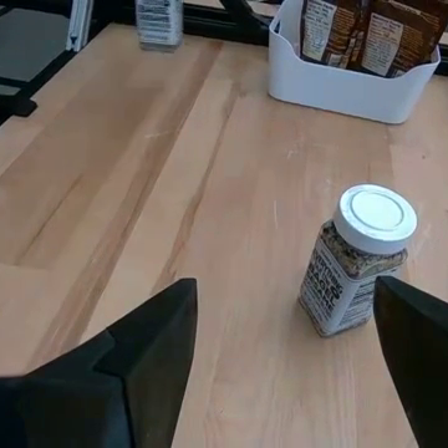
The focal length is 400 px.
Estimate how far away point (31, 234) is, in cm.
32.7
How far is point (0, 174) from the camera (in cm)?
37.1
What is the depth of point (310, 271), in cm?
27.8
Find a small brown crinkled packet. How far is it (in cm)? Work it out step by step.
Pixel: (406, 24)
Endpoints: (365, 26), (436, 44)
Apparent span = √((436 - 365)² + (44 - 26)²) = 73 px
True span ≈ 8.0 cm
Depth = focal length · true span / apparent span = 400 · 8.0 / 73 = 43.8 cm
